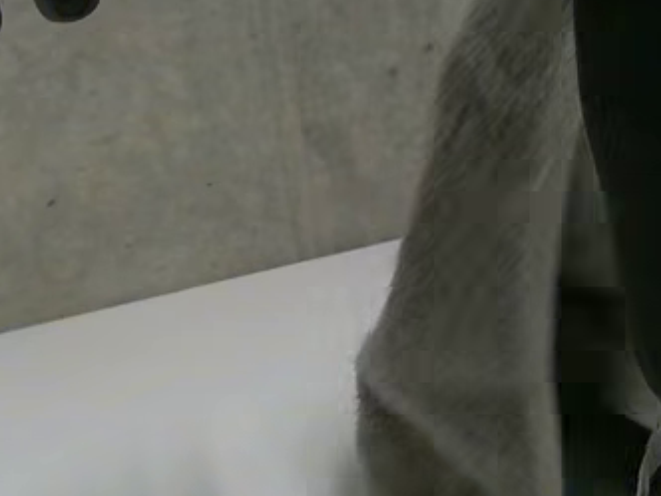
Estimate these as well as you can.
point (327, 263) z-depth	71 cm
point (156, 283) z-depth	68 cm
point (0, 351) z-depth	62 cm
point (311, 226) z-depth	71 cm
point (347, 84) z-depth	68 cm
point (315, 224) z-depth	71 cm
